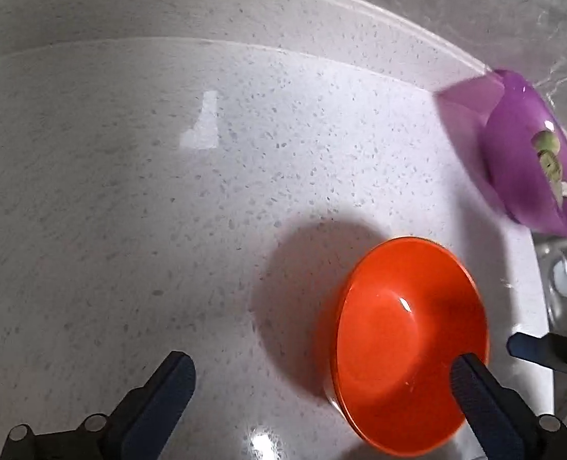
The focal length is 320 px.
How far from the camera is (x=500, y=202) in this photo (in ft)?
1.13

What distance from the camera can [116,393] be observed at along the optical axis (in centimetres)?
13.2

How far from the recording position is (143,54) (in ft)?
0.65

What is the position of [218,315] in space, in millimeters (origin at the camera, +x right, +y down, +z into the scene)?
(-37, 47, 170)

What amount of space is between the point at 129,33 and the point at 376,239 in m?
0.26

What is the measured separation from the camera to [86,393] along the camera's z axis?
0.12m

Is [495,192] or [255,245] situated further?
[495,192]

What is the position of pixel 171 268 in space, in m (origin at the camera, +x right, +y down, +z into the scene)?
(-0.063, 0.020, 0.167)

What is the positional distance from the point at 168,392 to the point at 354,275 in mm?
107

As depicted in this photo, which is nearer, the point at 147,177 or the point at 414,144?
the point at 147,177

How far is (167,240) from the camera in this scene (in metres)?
0.17

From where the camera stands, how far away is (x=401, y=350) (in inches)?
7.96

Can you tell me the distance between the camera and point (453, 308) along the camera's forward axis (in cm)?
19.7

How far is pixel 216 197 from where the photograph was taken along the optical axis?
0.632 feet

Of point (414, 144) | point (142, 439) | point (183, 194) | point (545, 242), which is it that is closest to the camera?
point (142, 439)

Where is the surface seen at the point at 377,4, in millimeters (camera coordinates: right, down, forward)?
(77, -217, 233)

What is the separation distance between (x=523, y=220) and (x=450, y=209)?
137 mm

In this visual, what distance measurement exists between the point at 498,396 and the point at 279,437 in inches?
5.39

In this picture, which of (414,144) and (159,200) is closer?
(159,200)

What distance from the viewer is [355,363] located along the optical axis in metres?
0.19

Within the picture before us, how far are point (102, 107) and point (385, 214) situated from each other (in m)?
0.23

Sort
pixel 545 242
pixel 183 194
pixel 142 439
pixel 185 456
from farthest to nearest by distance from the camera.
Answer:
pixel 545 242
pixel 183 194
pixel 185 456
pixel 142 439

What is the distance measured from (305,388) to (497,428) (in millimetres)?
133
